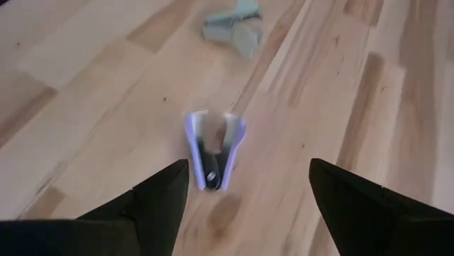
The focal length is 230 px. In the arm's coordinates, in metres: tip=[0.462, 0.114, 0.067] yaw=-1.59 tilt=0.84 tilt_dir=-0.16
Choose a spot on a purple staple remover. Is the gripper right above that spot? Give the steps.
Purple staple remover: pixel (211, 171)
Going straight down, the gripper lands at: (231, 193)
Error right in the picture ≈ -0.017 m
Error up in the picture ≈ 0.013 m
Picture right, in the arm's axes = (cos(yaw), sin(yaw)) = (cos(-1.59), sin(-1.59)) = (-0.019, -1.000)
Picture up, in the arm's axes = (-sin(yaw), cos(yaw)) = (1.000, -0.019)
Move = error right × picture right + error up × picture up = -0.017 × (-0.019, -1.000) + 0.013 × (1.000, -0.019) = (0.013, 0.017) m
Goal = tip + move = (0.462, 0.114) + (0.013, 0.017) = (0.475, 0.131) m
Distance to move = √(0.013² + 0.017²) = 0.021 m
Lined up (within 0.02 m)? 0.021 ≥ 0.02, so no
